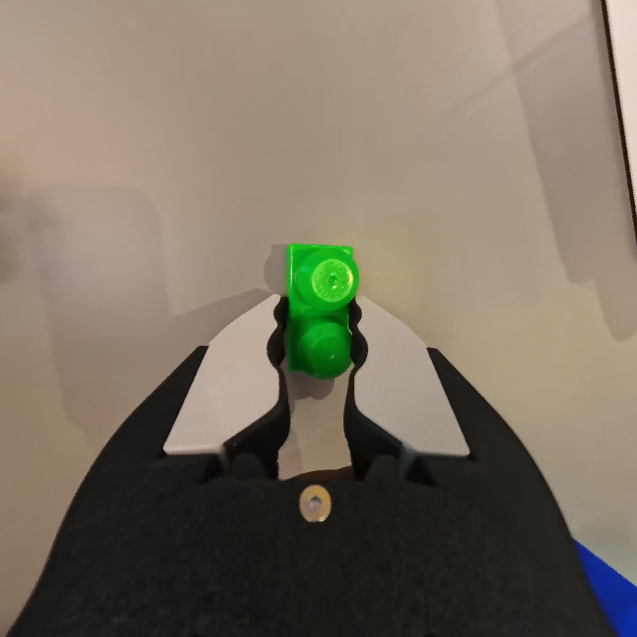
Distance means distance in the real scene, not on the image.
Going straight from the spot at 568,480 to the spot at 347,140 covers 30.9 centimeters.
The spot at 71,261 is at a depth of 12.4 centimeters.
Compared with the spot at 347,140, the spot at 625,127 is farther from the lens by 2.7 centimeters.
When the spot at 347,372 and the spot at 568,480 are compared by distance to the camera, the closer is the spot at 347,372.
Measured in 3D, the distance from the spot at 227,90 to the spot at 258,232 is 6.3 centimeters.
